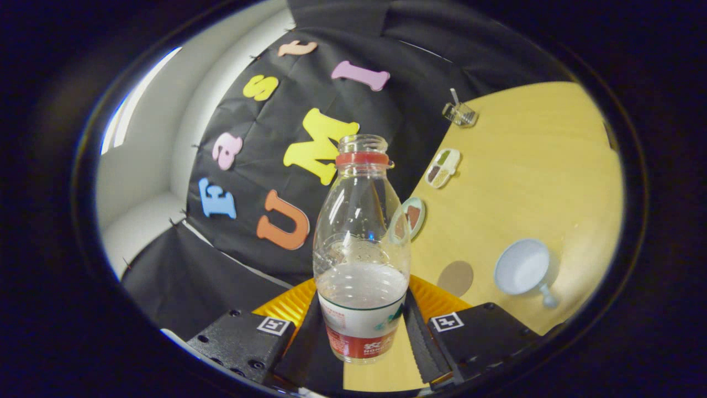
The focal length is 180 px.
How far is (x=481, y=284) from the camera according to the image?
9.21 inches

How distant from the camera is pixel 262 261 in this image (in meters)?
0.930

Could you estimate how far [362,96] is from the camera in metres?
0.689

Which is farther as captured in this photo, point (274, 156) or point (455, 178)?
point (274, 156)

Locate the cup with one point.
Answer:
(522, 268)

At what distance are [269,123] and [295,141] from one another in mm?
203

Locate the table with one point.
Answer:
(530, 166)

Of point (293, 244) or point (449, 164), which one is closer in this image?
point (449, 164)

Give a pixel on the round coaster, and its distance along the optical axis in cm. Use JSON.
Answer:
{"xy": [455, 278], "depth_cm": 30.6}

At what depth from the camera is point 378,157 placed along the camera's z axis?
0.319ft

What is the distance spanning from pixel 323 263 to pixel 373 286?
0.031m

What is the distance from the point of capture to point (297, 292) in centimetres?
10.8

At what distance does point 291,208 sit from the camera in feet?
2.817

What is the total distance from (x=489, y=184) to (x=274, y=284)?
1.112 m

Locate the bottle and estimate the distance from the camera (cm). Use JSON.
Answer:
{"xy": [362, 260], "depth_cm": 9.1}

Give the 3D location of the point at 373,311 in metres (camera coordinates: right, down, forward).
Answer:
(0.008, 0.069, 0.087)

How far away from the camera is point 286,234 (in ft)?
2.936

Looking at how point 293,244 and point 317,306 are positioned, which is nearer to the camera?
point 317,306

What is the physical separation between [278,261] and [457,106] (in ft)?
4.003

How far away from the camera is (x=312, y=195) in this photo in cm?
83.6

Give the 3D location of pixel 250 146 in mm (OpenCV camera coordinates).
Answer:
(-571, -360, 787)
